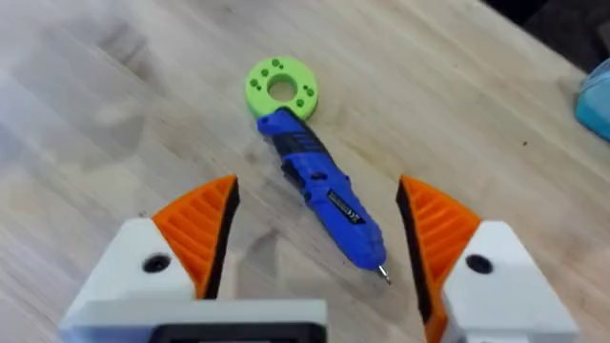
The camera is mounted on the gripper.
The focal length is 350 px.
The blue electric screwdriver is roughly 1.9 inches across.
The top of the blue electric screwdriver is 2.0 inches above the table.
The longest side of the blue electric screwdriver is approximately 7.7 inches.
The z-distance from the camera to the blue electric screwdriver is 14.3 inches.
